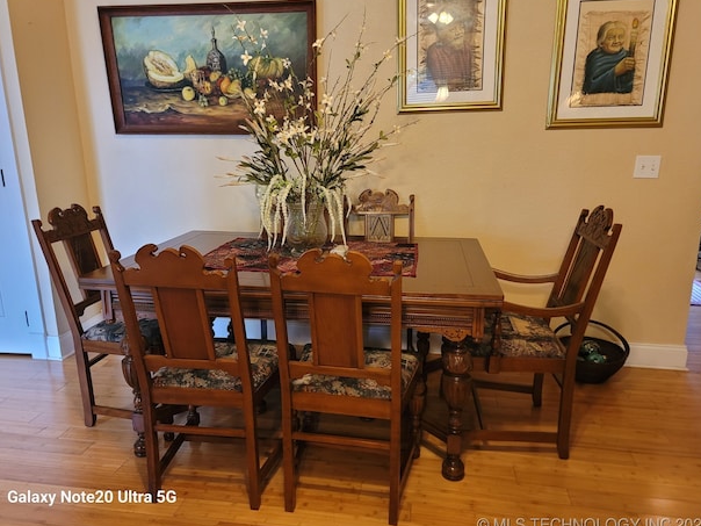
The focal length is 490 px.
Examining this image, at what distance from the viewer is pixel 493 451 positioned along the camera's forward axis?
6.93 feet

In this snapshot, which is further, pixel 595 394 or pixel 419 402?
pixel 595 394

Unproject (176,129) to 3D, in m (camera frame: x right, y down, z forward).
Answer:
(-1.03, -0.79, 2.88)

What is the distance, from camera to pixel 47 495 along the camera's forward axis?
187 cm

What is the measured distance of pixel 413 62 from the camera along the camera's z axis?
2.62 meters

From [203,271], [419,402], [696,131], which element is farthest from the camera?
[696,131]

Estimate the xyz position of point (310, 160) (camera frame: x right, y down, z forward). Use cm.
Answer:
(-23, -58, 279)

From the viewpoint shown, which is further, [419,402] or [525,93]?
[525,93]

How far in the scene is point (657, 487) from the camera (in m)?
1.90

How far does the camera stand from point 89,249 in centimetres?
232

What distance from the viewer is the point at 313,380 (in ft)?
5.72

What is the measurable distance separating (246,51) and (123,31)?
776 mm

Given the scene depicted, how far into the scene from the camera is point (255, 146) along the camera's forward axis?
114 inches

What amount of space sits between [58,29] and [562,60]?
282 cm

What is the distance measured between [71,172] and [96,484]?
1.92 m

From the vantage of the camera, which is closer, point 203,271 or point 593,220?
point 203,271

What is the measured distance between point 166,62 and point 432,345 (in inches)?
90.4

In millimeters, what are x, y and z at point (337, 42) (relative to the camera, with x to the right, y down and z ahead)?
(-73, -1197, 2660)

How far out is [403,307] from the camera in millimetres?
1734

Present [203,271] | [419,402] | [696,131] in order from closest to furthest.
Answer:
[203,271], [419,402], [696,131]

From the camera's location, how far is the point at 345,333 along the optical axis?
1.53 m

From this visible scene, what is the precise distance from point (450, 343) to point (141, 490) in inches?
52.0

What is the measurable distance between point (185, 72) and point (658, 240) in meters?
2.80
